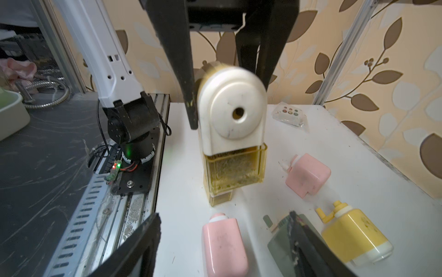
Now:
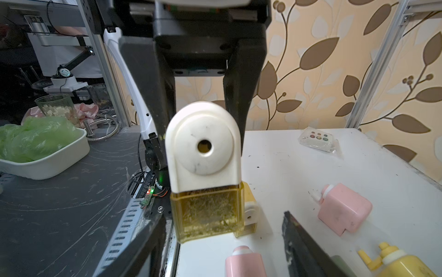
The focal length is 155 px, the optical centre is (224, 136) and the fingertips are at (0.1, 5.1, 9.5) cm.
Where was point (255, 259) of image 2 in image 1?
[232, 224]
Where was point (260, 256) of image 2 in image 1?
[236, 221]
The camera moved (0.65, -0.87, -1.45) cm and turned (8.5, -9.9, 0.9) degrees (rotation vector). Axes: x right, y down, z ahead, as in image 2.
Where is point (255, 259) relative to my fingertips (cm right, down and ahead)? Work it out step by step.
Match in image 1: (232, 224)
Lens distortion: small
Without the rotation = (232, 224) rotated by (-8.5, 9.9, -0.9) degrees = (264, 260)
Shift in x = 264 - 255 = 9 px, too small to triangulate
Depth by eye ≈ 21.8 cm
Right of the camera ≈ 4.4 cm
Down from the camera ≈ 16.1 cm
From the fingertips = (right, down, depth) - fingertips = (4.4, 16.1, 21.8) - (0.1, 5.1, 9.5) = (4.3, 11.0, 12.3) cm
If I closed now, would that point be between the fingertips? no
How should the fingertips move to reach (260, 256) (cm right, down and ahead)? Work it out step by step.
Match in image 1: (236, 221)
Lens distortion: small
Without the rotation = (236, 221) rotated by (-8.5, 9.9, -0.9) degrees = (268, 257)
Shift in x = 268 - 260 = 8 px, too small to triangulate
Depth by eye ≈ 22.2 cm
Right of the camera ≈ 5.1 cm
Down from the camera ≈ 16.1 cm
From the fingertips = (right, down, depth) - fingertips = (5.1, 16.1, 22.2) - (0.1, 5.1, 9.5) = (5.0, 11.0, 12.7) cm
If I closed now, would that point be between the fingertips? no
